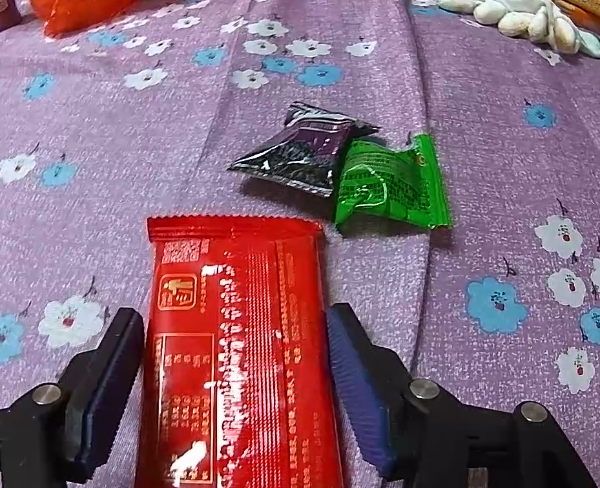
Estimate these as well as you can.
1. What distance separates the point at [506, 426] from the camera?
7.3 cm
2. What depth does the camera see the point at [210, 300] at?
11.7 cm
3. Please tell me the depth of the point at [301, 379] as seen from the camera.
10.7 cm
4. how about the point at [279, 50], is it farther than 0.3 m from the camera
No
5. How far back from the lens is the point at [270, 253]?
12.8 cm
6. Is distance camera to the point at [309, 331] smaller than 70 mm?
No
